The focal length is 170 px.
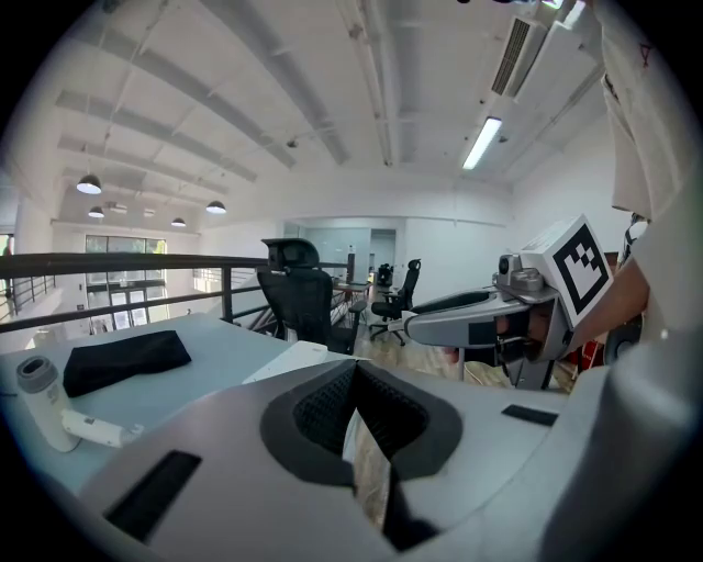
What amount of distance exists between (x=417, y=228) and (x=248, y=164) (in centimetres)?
481.7

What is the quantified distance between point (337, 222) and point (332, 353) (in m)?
5.146

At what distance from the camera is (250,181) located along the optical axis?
421.4cm

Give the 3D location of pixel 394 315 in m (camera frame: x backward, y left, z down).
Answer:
(-2.205, -0.581, 0.522)

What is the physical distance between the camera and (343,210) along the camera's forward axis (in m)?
3.784

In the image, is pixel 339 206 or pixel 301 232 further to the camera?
pixel 301 232

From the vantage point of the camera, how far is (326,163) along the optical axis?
3807 millimetres

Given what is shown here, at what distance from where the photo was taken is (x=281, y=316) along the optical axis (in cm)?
100.8

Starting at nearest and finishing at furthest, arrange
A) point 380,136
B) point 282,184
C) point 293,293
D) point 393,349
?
point 293,293 → point 393,349 → point 380,136 → point 282,184

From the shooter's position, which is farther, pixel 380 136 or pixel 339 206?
pixel 339 206

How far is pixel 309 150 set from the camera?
3.348 m

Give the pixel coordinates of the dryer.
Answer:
(45, 402)

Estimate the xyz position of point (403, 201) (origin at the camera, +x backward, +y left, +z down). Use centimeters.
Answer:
(-340.0, -113.4, -170.2)

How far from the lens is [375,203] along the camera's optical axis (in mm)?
3575

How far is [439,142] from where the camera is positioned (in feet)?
7.915

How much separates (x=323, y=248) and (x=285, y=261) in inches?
196.23

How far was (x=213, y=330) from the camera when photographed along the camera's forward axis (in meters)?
0.466

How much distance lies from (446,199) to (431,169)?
31.36 inches
